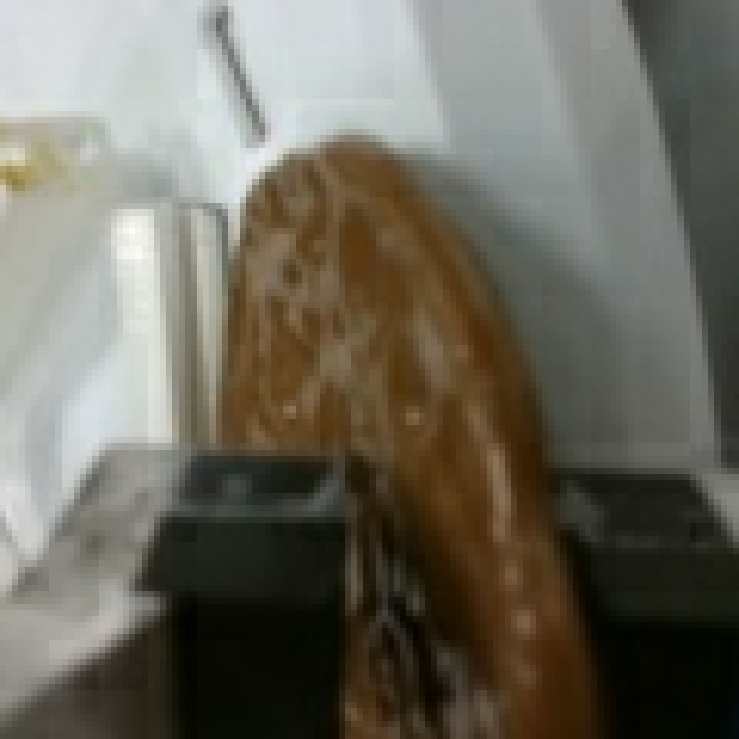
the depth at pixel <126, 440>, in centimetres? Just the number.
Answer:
13.1
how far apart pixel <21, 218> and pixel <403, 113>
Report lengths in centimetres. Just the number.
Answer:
5.3
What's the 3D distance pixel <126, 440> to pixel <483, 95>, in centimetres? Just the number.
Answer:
8.5
